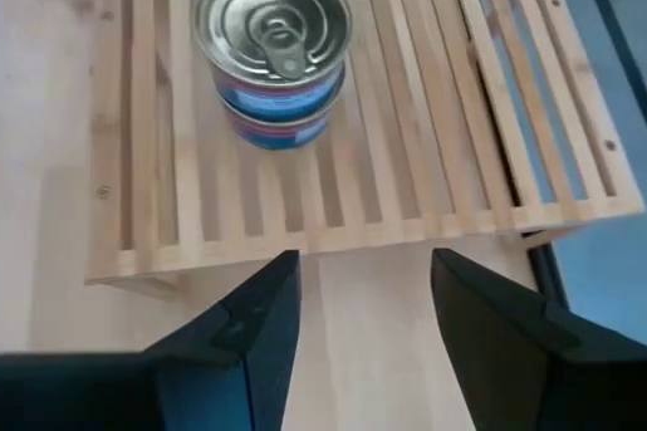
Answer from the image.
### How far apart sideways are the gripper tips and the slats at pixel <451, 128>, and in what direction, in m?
0.088 meters right

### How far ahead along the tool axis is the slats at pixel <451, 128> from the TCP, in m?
0.220 meters

